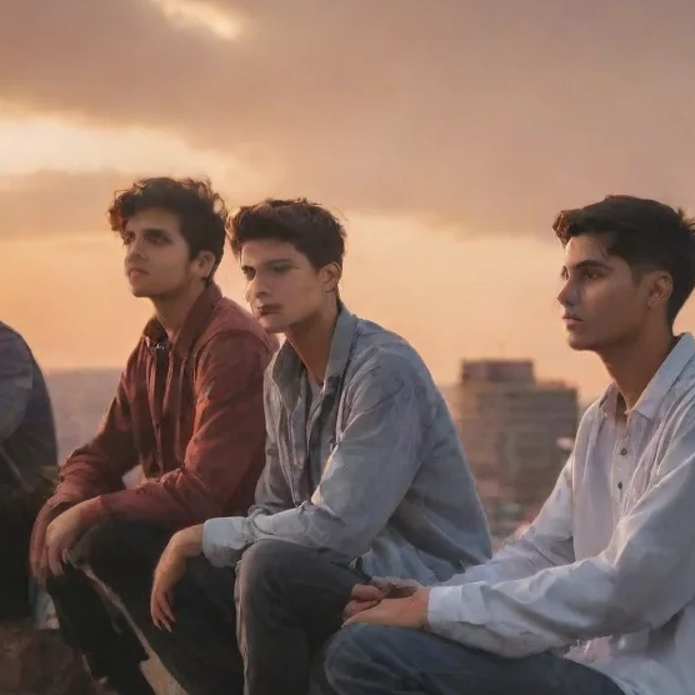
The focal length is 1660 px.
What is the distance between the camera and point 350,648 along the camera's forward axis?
8.77 feet

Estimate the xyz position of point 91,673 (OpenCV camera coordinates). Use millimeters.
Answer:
(-625, 796, 4023)

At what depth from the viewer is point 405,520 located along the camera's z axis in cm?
346

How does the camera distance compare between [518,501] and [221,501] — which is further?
[518,501]

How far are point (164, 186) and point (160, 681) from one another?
50.2 inches

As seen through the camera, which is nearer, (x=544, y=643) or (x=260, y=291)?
(x=544, y=643)

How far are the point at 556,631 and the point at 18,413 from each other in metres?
2.67

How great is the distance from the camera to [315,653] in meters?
3.13

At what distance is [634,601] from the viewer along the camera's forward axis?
263 cm

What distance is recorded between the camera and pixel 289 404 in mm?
3570

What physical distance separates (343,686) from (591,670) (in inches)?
15.7

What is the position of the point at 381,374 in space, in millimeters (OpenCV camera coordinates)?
(69, 54, 3329)

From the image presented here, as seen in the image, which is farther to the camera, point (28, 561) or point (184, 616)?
point (28, 561)

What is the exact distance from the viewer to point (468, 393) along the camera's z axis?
4547 centimetres

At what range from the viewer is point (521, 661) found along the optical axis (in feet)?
8.67

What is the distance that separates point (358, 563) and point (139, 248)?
3.50 feet

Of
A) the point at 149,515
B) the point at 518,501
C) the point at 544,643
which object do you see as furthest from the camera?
the point at 518,501

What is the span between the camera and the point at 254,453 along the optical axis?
12.7ft

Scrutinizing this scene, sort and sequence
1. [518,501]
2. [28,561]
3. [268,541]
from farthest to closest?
[518,501]
[28,561]
[268,541]

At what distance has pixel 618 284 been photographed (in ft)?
9.16

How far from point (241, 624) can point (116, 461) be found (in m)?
1.31

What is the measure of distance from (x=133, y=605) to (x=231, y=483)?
14.2 inches

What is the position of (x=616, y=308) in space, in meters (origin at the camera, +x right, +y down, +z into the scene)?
(0.45, -0.07, 2.80)
